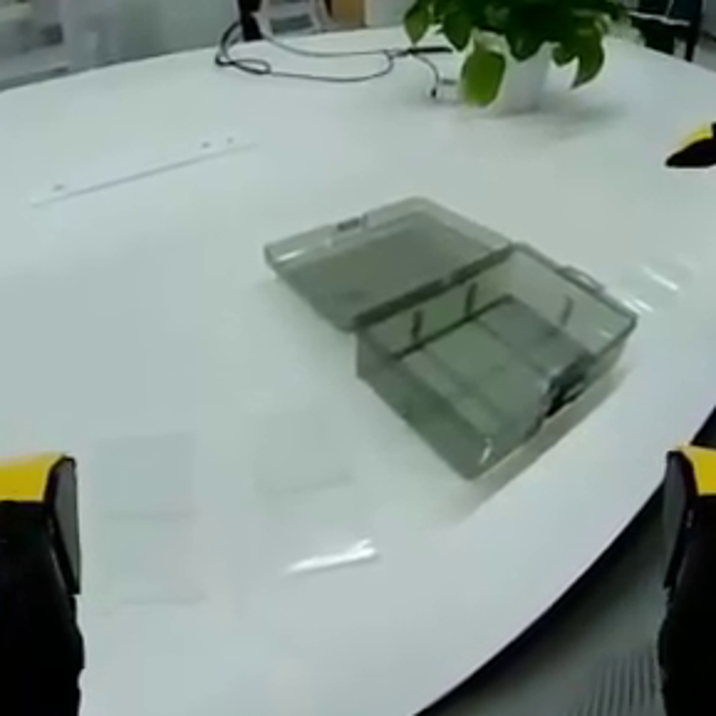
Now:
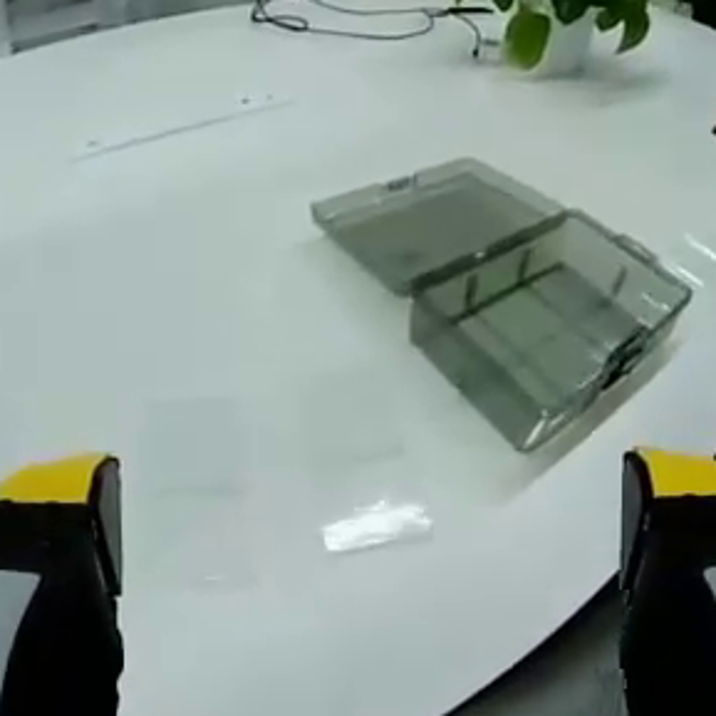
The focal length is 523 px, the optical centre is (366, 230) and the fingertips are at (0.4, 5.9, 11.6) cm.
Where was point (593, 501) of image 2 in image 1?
[538, 525]
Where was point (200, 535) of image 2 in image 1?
[156, 558]
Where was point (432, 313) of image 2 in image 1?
[376, 349]
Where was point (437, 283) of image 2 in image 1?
[381, 320]
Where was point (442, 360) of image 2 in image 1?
[388, 393]
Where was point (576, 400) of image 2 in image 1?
[519, 428]
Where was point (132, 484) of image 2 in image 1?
[88, 486]
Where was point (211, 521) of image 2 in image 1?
[167, 545]
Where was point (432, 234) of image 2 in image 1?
[379, 272]
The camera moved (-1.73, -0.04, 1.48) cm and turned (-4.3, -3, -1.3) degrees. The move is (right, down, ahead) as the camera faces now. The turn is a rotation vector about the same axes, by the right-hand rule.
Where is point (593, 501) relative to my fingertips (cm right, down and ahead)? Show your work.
In image 1: (538, 525)
Lens distortion: too large to triangulate
Depth ≈ 23.2 cm
Right of the camera ≈ 12.1 cm
Down from the camera ≈ 14.4 cm
Offset = (right, down, depth) - fingertips = (12.1, 14.4, 23.2) - (0.4, 5.9, 11.6) = (11.7, 8.5, 11.6) cm
Between the fingers? no
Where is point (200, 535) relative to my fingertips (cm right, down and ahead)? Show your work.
In image 1: (156, 558)
Lens distortion: too large to triangulate
Depth ≈ 21.2 cm
Right of the camera ≈ -8.0 cm
Down from the camera ≈ 14.7 cm
Offset = (right, down, depth) - fingertips = (-8.0, 14.7, 21.2) - (0.4, 5.9, 11.6) = (-8.4, 8.8, 9.6) cm
Between the fingers? no
